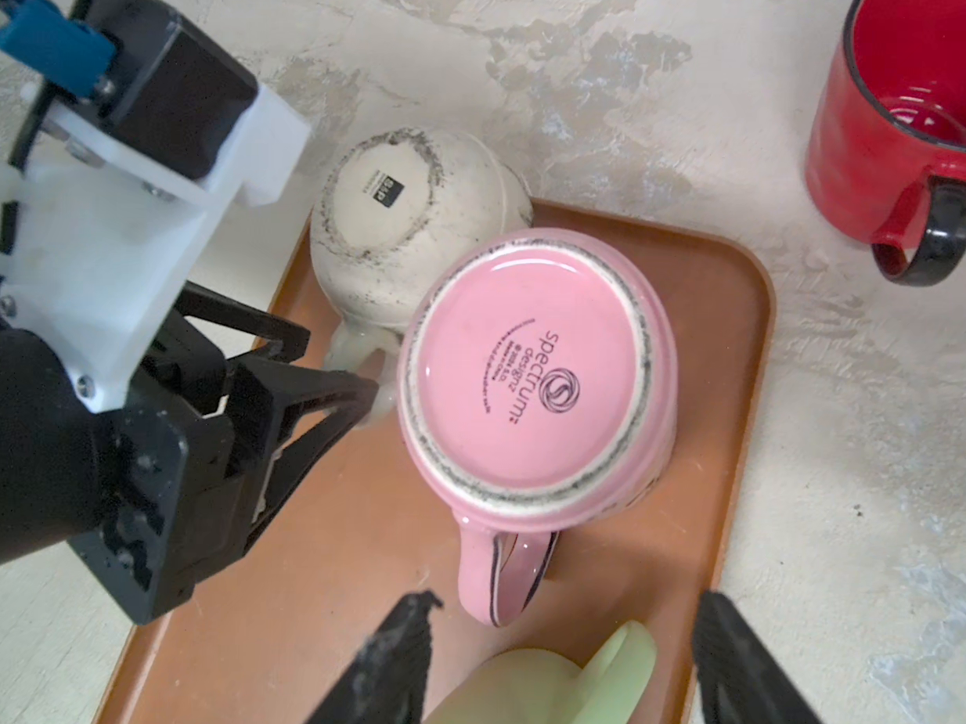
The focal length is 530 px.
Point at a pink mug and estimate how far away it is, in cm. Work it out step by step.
Location: (535, 371)
Opposite edges: (489, 243), (585, 521)
Apparent size = sqrt((585 - 489)^2 + (521 - 243)^2) = 294 px
True size ≈ 8.1 cm
Distance from the camera = focal length * true size / apparent size = 530 * 8.1 / 294 = 14.6 cm
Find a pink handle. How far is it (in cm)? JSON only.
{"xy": [499, 574], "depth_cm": 17.5}
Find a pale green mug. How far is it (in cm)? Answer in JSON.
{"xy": [535, 722], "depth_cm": 17.6}
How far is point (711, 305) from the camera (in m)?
0.264
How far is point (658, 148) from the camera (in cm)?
29.6
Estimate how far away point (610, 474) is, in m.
0.140
